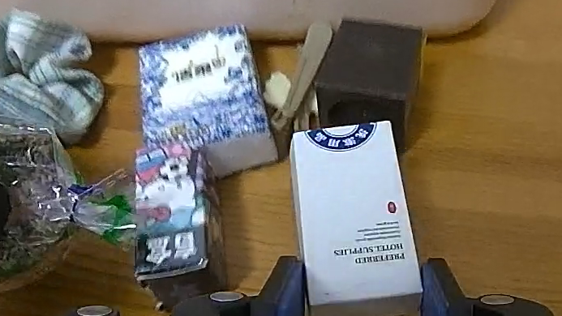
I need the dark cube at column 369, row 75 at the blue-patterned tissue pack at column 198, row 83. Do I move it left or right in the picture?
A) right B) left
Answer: B) left
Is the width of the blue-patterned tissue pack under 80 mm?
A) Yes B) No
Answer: A) Yes
